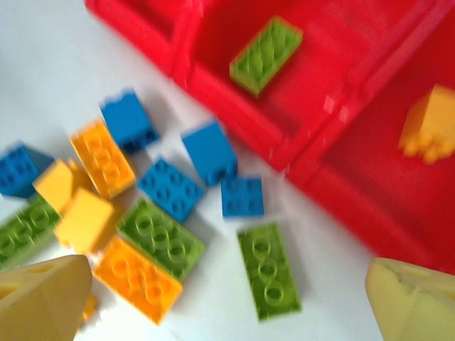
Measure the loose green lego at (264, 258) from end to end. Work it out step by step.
Physical size ~ 6.1 cm
Opposite edges: (256, 227), (281, 314)
Apparent size = sqrt((281 - 256)**2 + (314 - 227)**2) = 91 px
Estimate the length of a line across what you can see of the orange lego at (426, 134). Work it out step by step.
Physical size ~ 5.4 cm
Opposite edges: (426, 96), (426, 163)
Apparent size = 163 - 96 = 67 px
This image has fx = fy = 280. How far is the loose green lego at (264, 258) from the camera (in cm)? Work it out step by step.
Distance = focal length * physical size / apparent size = 280 * 6.1 / 91 = 18.8 cm
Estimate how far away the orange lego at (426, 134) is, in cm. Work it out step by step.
Distance = focal length * physical size / apparent size = 280 * 5.4 / 67 = 22.6 cm
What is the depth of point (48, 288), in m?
0.073
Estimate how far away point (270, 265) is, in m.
0.201
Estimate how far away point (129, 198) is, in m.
0.238
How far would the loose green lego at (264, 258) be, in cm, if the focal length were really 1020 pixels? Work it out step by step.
Distance = focal length * physical size / apparent size = 1020 * 6.1 / 91 = 68.4 cm
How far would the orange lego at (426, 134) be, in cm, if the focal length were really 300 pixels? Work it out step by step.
Distance = focal length * physical size / apparent size = 300 * 5.4 / 67 = 24.2 cm
